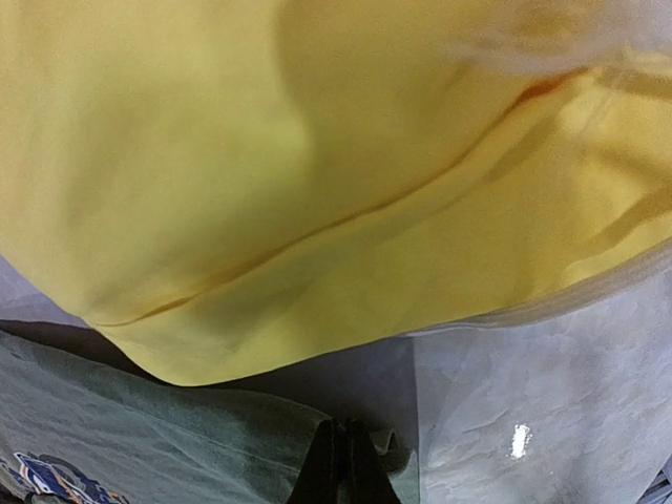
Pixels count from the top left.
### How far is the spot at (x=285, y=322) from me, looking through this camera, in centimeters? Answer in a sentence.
It's 7.7 cm away.

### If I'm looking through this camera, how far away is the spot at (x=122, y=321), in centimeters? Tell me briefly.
About 6.0 cm.

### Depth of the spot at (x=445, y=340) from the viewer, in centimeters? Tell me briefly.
14.1 cm, roughly.

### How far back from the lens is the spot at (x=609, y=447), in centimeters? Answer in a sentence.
The depth is 17.6 cm.

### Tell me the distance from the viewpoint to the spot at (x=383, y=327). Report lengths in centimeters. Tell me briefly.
Approximately 8.2 cm.

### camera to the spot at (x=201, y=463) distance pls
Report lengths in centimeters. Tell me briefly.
About 17.9 cm from the camera.

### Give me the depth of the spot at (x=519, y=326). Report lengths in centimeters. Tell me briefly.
13.7 cm or so.

